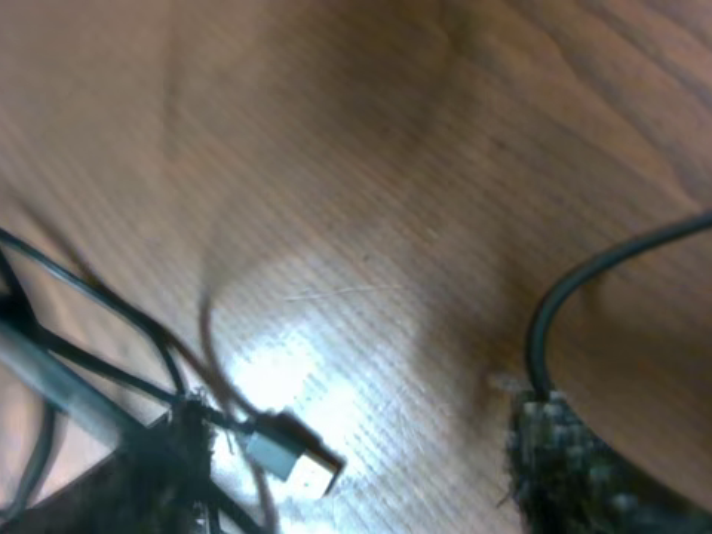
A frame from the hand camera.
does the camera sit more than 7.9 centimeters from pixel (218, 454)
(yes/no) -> yes
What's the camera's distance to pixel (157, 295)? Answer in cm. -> The camera is 18.5 centimeters from pixel (157, 295).
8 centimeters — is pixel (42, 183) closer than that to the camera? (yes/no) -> no
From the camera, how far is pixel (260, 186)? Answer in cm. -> About 17.8 centimeters.
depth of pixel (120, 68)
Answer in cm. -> That's 20.2 centimeters.
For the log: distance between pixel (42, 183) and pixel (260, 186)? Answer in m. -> Around 0.107 meters.
